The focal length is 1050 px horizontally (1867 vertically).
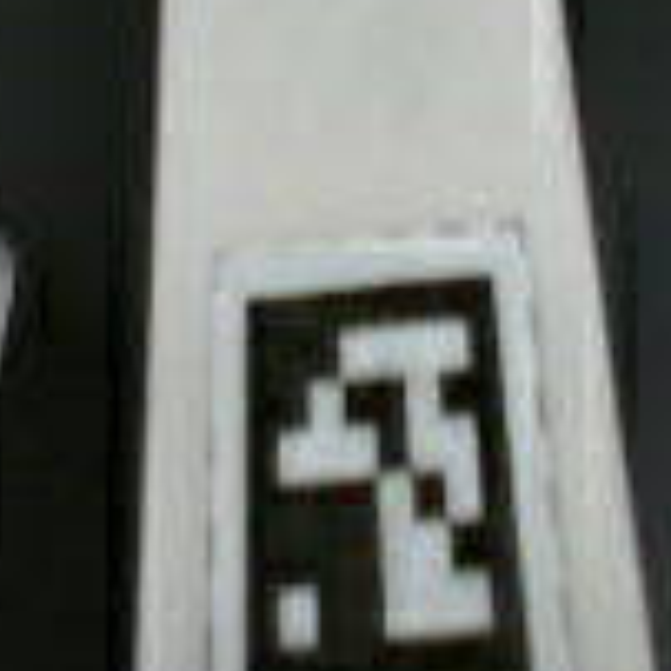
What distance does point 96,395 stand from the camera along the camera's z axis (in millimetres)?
185

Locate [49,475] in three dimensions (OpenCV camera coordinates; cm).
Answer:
(-5.0, 1.4, 18.4)

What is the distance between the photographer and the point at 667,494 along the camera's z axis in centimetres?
17.8

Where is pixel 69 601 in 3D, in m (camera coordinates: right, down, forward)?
(-0.046, 0.026, 0.181)

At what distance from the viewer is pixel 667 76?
0.187 meters

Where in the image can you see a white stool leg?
(375, 601)

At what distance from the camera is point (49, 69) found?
0.192 metres

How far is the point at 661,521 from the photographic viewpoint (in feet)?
0.583

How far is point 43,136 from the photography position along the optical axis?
7.52 inches

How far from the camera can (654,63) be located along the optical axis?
0.187 meters

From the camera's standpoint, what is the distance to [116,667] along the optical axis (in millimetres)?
179
